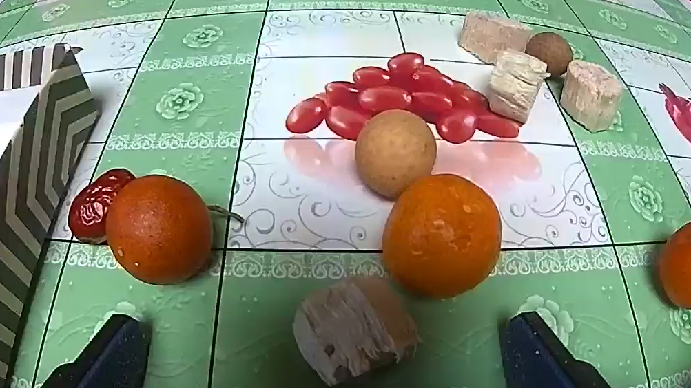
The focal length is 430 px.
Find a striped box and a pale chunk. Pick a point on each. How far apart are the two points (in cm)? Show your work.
Striped box: at (6, 218), depth ~ 10.8 cm
Pale chunk: at (355, 329), depth ~ 9.2 cm
Gap across the image ~ 11.1 cm
Depth gap = 10.8 - 9.2 = 1.6 cm
Total distance = sqrt(gap across the image**2 + depth gap**2) = sqrt(11.1**2 + 1.6**2) = 11.2 cm
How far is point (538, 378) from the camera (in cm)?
8.6
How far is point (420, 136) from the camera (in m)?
0.127
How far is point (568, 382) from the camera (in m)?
0.074
